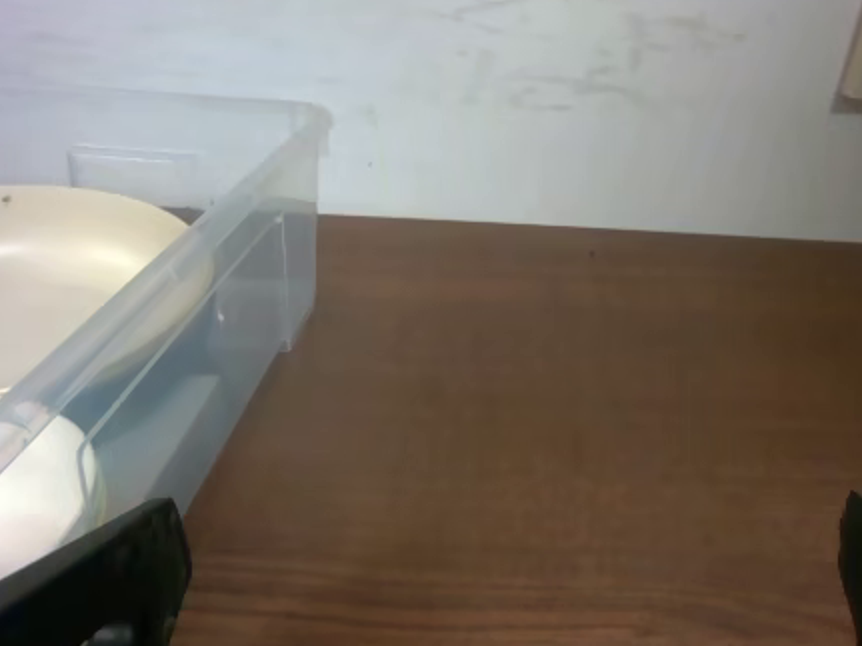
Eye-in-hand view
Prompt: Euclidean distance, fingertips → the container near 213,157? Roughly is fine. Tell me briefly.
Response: 41cm from the fingertips.

